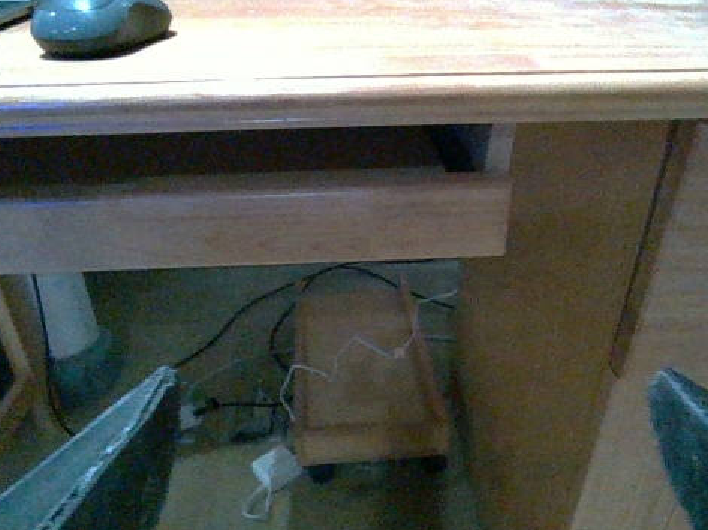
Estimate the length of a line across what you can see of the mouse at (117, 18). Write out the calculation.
True span ≈ 8.7 cm
Edge pixels: (32, 18), (171, 18)
Span in pixels = 171 - 32 = 139 px
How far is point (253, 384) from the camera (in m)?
1.380
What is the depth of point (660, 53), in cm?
36.0
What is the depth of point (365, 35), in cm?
40.4
